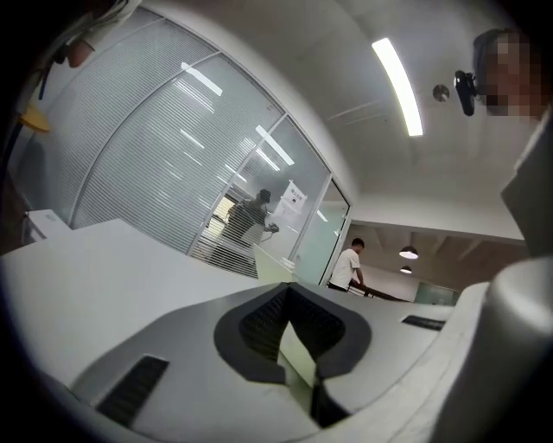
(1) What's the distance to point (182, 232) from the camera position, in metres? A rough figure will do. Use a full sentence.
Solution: As far as I can tell, point (182, 232) is 0.9 metres from the camera.
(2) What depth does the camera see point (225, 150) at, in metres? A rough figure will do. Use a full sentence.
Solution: The distance from the camera to point (225, 150) is 1.0 metres.
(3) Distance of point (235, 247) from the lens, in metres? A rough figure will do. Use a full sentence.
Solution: The distance between the lens and point (235, 247) is 1.2 metres.
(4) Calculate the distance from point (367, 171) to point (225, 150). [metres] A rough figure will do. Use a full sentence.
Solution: The Euclidean distance from point (367, 171) to point (225, 150) measures 3.0 metres.
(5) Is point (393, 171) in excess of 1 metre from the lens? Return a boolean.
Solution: True
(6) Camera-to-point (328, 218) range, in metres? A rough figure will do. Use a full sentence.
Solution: From where the picture was taken, point (328, 218) is about 2.0 metres away.
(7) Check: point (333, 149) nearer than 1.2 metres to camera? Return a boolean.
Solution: False
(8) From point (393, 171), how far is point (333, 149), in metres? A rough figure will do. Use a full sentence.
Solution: The estimated distance from point (333, 149) to point (393, 171) is 1.5 metres.
